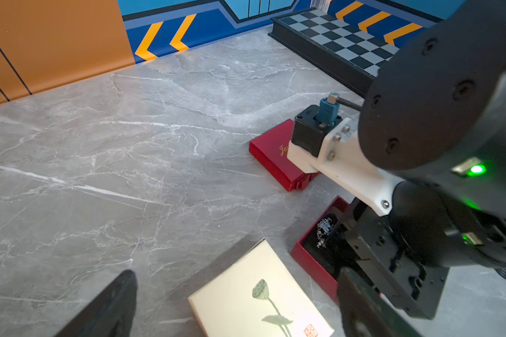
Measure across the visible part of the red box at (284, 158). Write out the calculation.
Physical span ~ 9.5 cm
Edge pixels: (268, 131), (302, 190)
Span in the image = sqrt((302 - 268)**2 + (190 - 131)**2) = 68 px
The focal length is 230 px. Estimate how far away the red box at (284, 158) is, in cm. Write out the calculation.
Depth = focal length * physical span / span in the image = 230 * 9.5 / 68 = 32.1 cm
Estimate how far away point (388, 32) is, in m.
0.628
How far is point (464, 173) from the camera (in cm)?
7.6
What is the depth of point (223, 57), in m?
0.529
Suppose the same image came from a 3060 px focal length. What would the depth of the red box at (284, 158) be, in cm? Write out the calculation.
Depth = focal length * physical span / span in the image = 3060 * 9.5 / 68 = 427.5 cm
